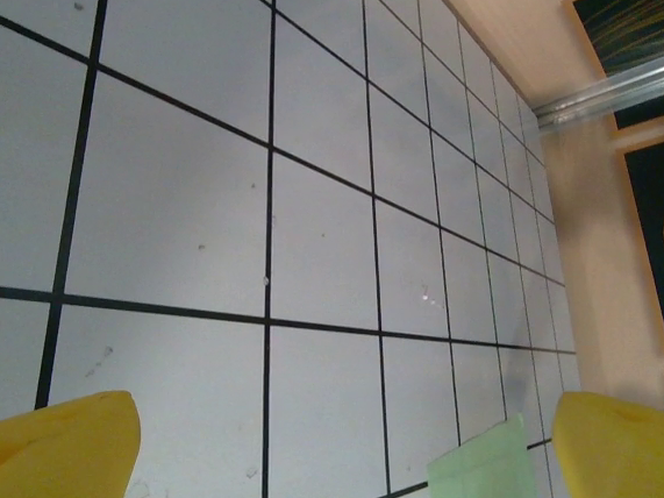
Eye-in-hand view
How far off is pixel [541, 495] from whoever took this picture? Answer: Roughly 46.4 cm from the viewpoint.
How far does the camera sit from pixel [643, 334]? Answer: I'd estimate 67.6 cm.
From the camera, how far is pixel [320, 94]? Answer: 31.3 cm.
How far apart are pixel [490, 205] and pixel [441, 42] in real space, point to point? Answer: That's roughly 19.0 cm.
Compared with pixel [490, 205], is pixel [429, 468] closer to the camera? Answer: yes
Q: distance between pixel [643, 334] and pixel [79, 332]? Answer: It's about 76.1 cm.
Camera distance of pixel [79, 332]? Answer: Maybe 16.9 cm.
